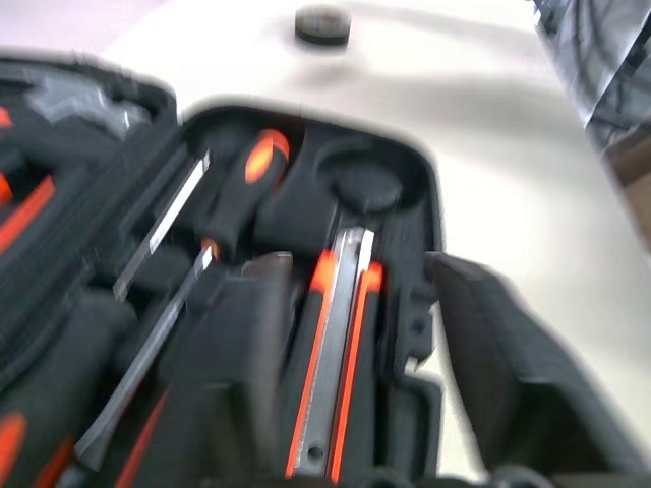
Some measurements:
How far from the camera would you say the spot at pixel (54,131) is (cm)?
The spot at pixel (54,131) sits about 19.7 centimetres away.

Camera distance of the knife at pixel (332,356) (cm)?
About 14.1 centimetres from the camera.

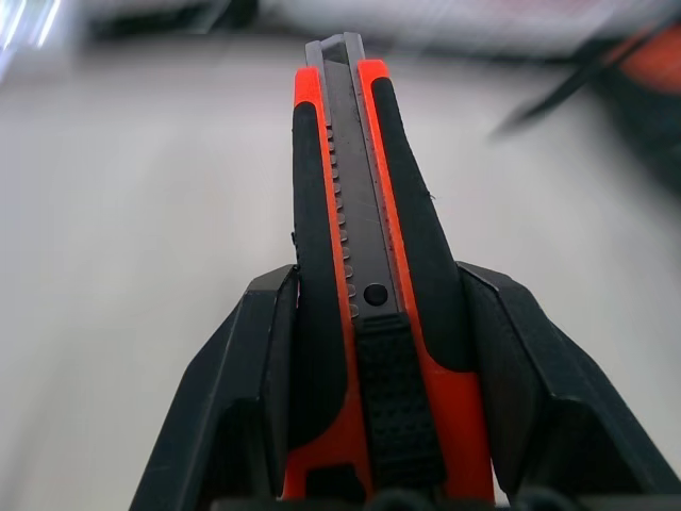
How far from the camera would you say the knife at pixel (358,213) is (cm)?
The knife at pixel (358,213) sits about 10.4 centimetres away.

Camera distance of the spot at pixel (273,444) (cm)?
About 6.2 centimetres from the camera.

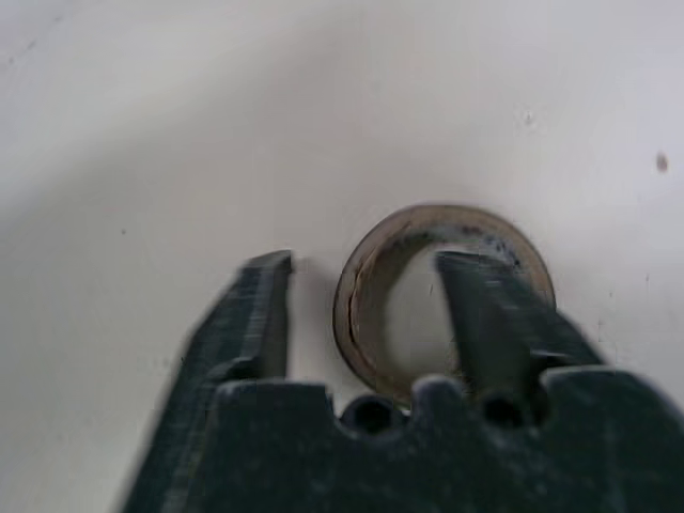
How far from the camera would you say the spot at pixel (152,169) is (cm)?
The spot at pixel (152,169) sits about 12.0 centimetres away.

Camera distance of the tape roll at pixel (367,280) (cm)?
About 11.0 centimetres from the camera.

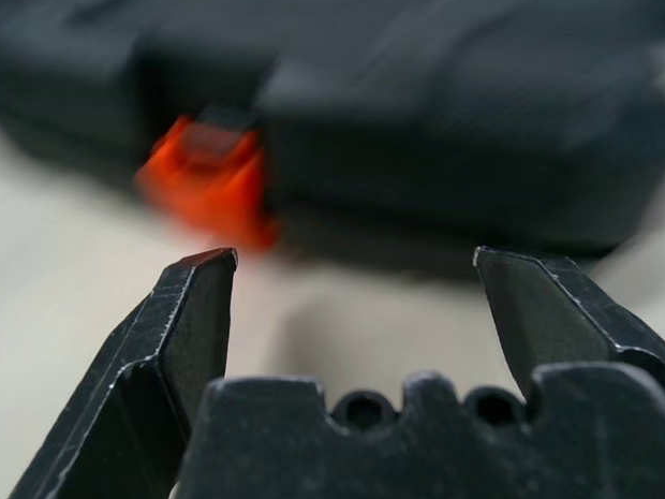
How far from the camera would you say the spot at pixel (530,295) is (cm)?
The spot at pixel (530,295) sits about 7.8 centimetres away.

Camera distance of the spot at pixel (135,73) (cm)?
About 11.2 centimetres from the camera.

